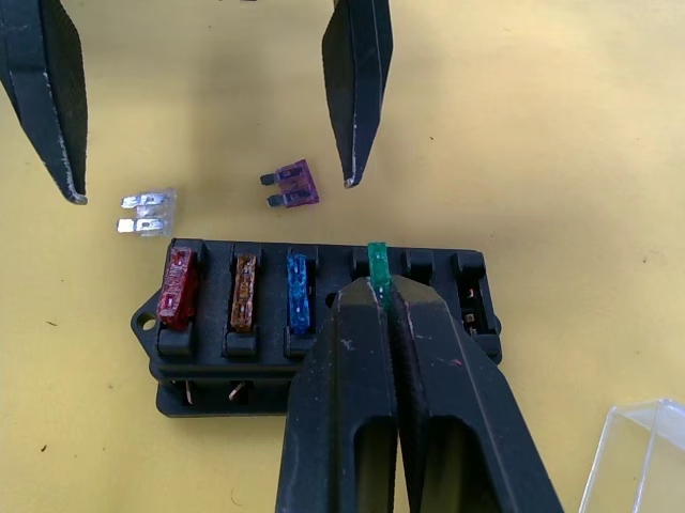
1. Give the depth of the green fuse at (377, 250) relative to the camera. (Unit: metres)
The distance between the lens and the green fuse at (377, 250) is 0.112 m.
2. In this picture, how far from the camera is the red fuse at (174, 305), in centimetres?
The distance between the lens and the red fuse at (174, 305) is 10.2 cm.
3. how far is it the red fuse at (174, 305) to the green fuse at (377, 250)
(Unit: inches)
A string stretched from the red fuse at (174, 305) to the green fuse at (377, 250) would measure 2.0 in.
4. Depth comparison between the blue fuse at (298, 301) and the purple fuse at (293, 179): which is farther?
In terms of distance to the camera, between the blue fuse at (298, 301) and the purple fuse at (293, 179) the larger belongs to the purple fuse.
